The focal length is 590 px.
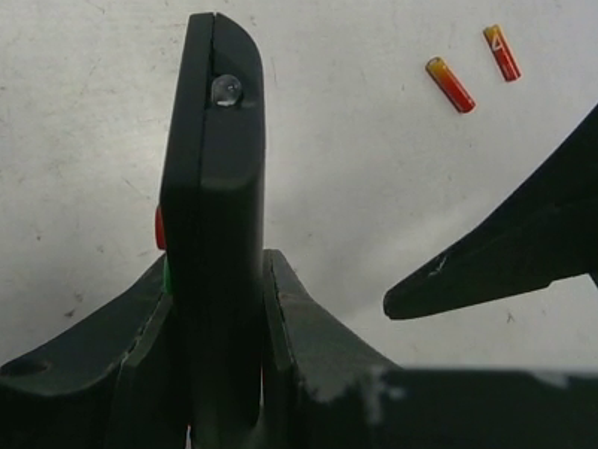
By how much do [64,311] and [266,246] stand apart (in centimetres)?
9.5

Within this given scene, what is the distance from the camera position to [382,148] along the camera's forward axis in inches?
13.07

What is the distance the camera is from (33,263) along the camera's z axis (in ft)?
0.63

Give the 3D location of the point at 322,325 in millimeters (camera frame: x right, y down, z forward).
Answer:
(4, 16, 93)

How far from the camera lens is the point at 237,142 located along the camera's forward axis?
8.2cm

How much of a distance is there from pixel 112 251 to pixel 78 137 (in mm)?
44

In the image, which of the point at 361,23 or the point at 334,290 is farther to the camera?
the point at 361,23

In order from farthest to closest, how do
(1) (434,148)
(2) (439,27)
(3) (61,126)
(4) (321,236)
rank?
(2) (439,27), (1) (434,148), (4) (321,236), (3) (61,126)

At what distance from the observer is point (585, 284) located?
1.586 ft

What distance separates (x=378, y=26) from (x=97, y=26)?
183mm

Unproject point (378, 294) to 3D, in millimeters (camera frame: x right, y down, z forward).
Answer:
(40, 36, 311)

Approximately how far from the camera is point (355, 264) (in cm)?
30.3

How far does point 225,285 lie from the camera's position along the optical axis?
0.09m

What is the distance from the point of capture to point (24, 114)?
0.20m

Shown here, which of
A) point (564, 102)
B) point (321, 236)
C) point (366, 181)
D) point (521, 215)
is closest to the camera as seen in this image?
point (521, 215)

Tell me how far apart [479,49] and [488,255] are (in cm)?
28.5

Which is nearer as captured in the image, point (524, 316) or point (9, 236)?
point (9, 236)

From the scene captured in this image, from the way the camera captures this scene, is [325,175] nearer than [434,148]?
Yes

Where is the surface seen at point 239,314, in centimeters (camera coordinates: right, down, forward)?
(-0.9, 1.4, 9.2)

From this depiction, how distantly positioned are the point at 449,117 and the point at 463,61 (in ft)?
0.17

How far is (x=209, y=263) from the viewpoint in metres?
0.08

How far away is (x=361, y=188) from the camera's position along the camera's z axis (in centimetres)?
31.5

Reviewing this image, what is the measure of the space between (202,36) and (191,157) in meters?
0.03
